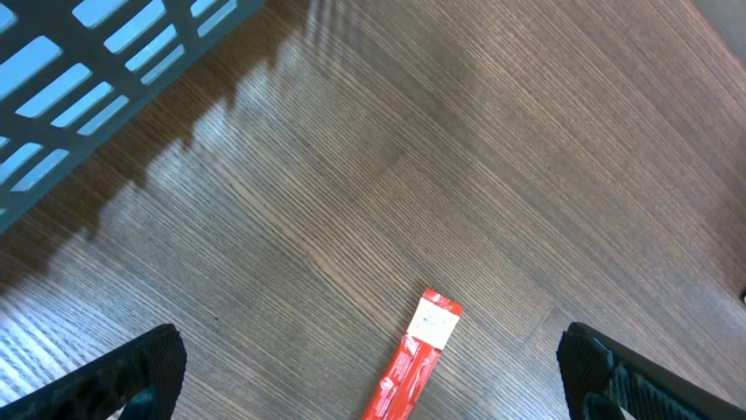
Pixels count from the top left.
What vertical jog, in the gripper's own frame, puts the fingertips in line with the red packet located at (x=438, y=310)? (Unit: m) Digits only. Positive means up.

-0.101

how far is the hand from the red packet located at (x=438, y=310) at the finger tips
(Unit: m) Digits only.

0.170

